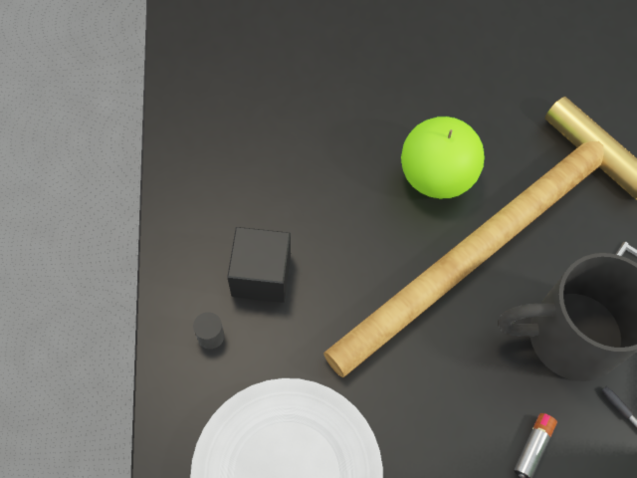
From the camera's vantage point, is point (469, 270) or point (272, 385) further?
point (469, 270)

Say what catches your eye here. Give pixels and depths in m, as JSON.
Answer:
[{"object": "battery", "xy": [535, 446], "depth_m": 0.591}]

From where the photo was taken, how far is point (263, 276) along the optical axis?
0.612m

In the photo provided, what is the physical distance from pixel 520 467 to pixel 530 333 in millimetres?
104

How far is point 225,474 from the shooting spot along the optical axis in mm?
583

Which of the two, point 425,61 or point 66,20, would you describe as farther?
point 66,20

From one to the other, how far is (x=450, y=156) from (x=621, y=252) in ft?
0.573

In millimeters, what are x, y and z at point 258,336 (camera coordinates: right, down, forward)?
(-49, 79, 637)

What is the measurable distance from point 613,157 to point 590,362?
203 millimetres

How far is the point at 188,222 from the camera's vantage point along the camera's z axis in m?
0.680

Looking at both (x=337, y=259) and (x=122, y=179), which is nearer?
(x=337, y=259)

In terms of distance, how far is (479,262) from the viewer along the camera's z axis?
25.61 inches

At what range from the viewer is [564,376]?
62.7 centimetres

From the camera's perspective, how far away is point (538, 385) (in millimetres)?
625

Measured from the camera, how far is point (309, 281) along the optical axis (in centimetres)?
65.9

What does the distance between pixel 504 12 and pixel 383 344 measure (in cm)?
37.8

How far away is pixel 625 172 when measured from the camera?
26.97 inches

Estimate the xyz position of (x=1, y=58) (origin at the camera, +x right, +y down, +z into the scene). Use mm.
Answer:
(-657, -374, 1618)
